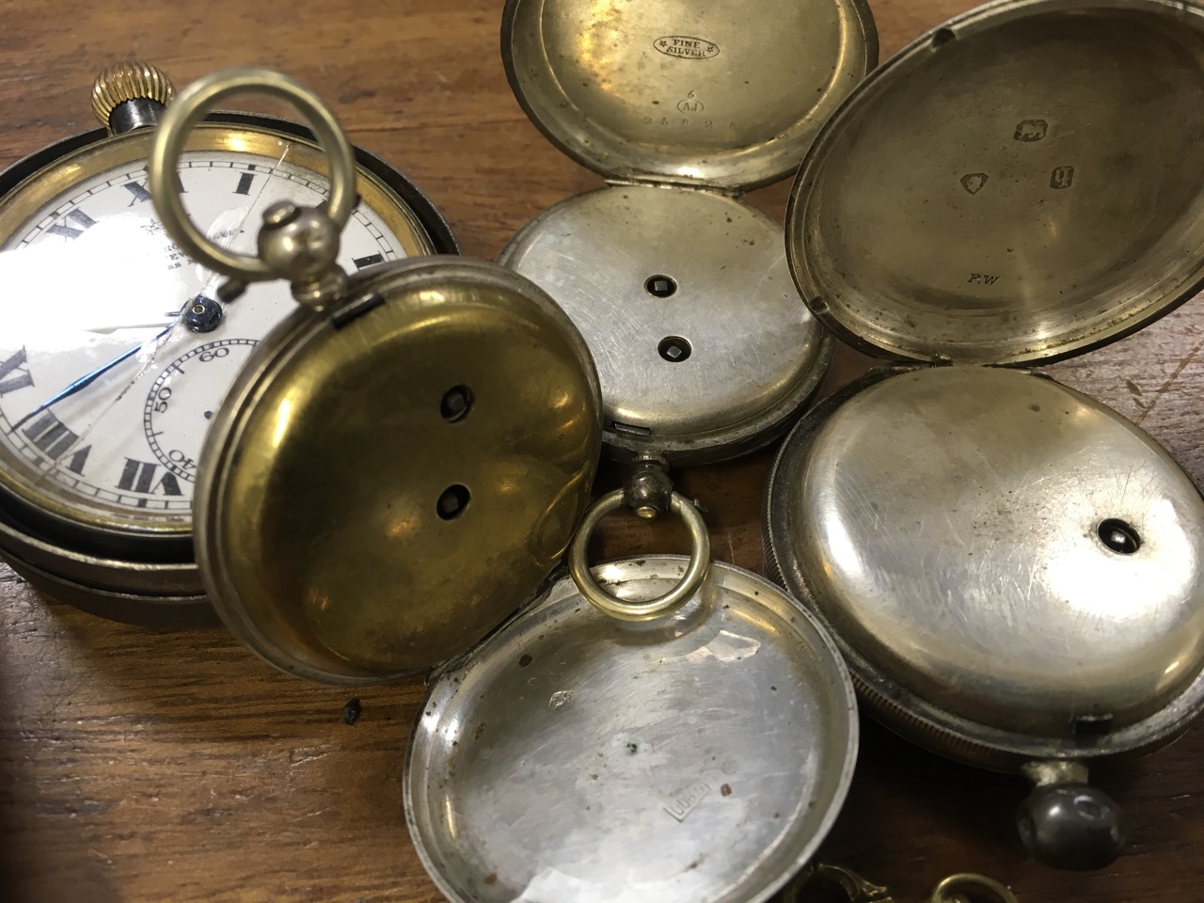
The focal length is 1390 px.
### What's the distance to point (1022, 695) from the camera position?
Around 11.7cm.

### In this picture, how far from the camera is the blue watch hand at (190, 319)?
Around 13.1cm.

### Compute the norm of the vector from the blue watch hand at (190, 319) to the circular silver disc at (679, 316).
Around 4.9cm.

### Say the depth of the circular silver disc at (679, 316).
Around 14.6cm.

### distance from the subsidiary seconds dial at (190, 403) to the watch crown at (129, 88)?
Around 3.9cm.

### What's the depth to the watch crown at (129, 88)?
Around 14.4cm.

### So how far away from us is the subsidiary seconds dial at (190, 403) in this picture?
Around 12.8cm.

